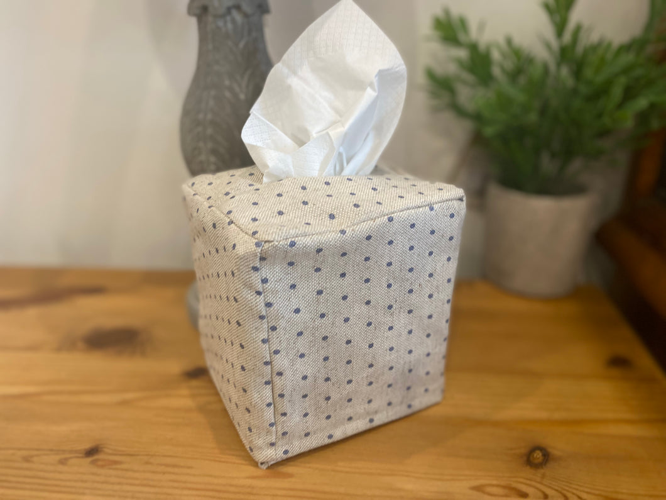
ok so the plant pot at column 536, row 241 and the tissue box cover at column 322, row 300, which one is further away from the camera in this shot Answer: plant pot
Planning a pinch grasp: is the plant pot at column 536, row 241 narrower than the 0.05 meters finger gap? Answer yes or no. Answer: no
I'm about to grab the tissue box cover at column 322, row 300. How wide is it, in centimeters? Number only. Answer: 14.4
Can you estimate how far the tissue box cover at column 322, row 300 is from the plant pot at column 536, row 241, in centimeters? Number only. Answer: 25.6
